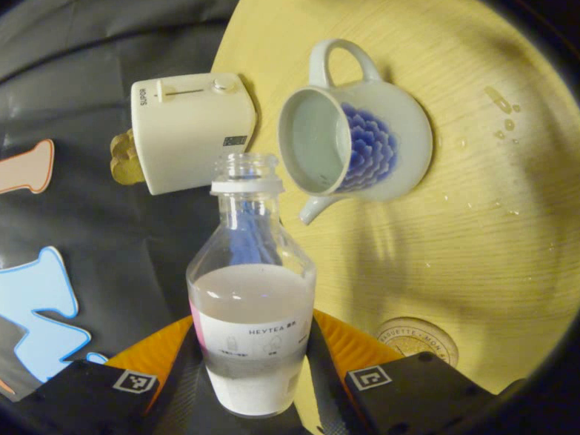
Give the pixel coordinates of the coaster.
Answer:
(417, 335)

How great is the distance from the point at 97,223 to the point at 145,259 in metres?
0.133

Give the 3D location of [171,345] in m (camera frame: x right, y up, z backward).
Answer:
(-0.053, -0.070, -0.086)

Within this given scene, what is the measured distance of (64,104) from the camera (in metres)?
0.243

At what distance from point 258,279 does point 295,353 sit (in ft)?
0.169

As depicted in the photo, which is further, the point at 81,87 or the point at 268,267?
the point at 81,87

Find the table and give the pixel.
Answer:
[514, 238]

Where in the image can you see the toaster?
(191,128)

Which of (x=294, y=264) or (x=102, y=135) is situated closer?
(x=294, y=264)

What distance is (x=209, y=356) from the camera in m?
0.093

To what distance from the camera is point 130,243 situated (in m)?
0.385

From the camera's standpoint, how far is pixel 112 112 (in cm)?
31.2

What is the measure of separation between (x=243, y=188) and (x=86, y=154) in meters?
0.443

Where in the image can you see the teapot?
[365,142]

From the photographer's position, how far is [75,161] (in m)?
0.303

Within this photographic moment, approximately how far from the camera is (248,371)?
88mm

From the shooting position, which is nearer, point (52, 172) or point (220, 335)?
point (220, 335)

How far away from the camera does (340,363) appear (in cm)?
8.1

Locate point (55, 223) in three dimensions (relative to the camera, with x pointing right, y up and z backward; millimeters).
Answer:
(-470, -16, -302)

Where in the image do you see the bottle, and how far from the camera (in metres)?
[250, 313], 0.084 metres

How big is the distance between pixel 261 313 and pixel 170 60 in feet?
1.704

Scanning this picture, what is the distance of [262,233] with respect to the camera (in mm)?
98
